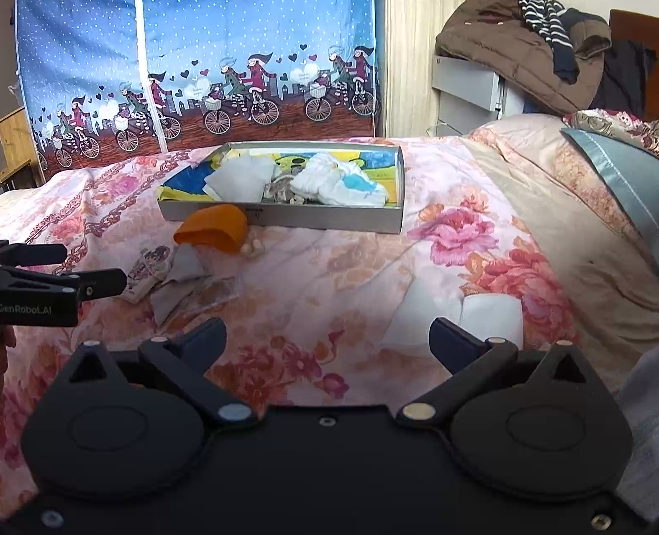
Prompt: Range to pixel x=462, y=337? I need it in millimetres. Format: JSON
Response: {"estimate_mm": 100}

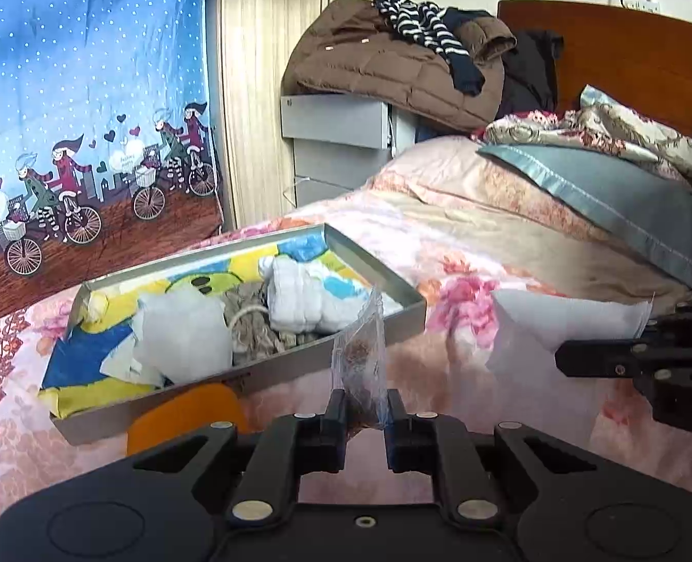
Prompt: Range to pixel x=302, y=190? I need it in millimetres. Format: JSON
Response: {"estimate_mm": 1261}

